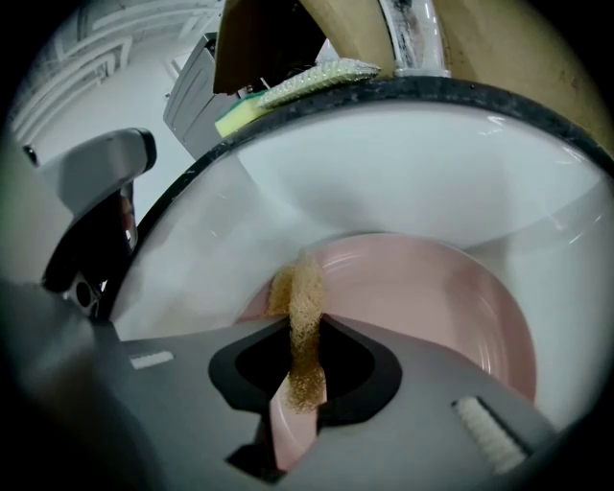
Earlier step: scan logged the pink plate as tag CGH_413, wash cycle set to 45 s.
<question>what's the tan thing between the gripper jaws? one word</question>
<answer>Sponge</answer>
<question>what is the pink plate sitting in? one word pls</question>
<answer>Basin</answer>
<question>what depth is point (200, 213) at
[centimetres] Return JSON.</question>
<answer>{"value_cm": 14.5}</answer>
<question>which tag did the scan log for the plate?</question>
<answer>CGH_413</answer>
<question>whats closer to the camera the thin tan sponge seen at (303, 315) or point (414, 256)
Return JSON.</question>
<answer>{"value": "thin tan sponge seen at (303, 315)"}</answer>
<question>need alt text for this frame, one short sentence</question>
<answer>A gripper holds a tan sponge over a pink plate in a white basin.</answer>
<question>distance from camera to point (270, 230) in centimetres? Return JSON.</question>
<answer>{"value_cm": 18.3}</answer>
